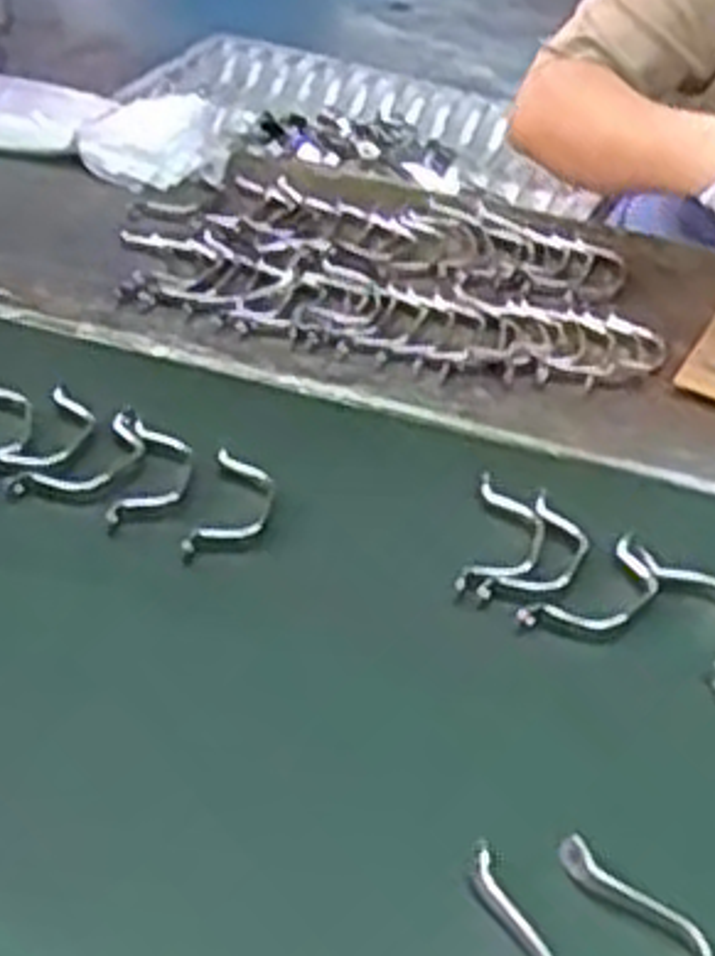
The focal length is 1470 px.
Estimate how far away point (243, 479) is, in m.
0.87
